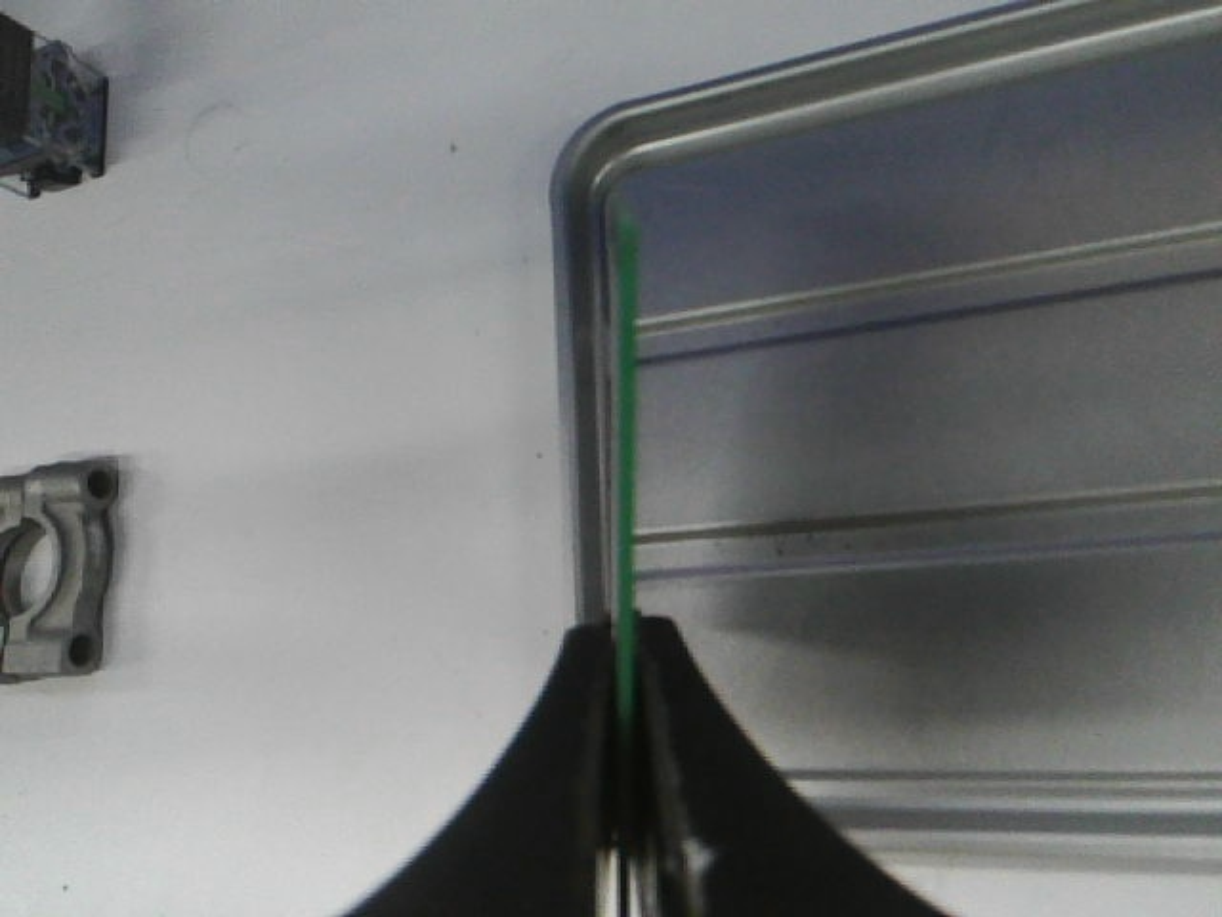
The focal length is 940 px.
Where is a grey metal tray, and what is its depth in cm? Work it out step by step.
Position in the image: (930, 323)
Endpoints: (887, 41), (887, 851)
Size in the image = 851 - 41 = 810 px
True size ≈ 15.4 cm
Depth = focal length · true size / size in the image = 940 · 15.4 / 810 = 17.9 cm
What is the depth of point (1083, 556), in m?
0.165
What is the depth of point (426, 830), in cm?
19.9
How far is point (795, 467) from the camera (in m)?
0.186
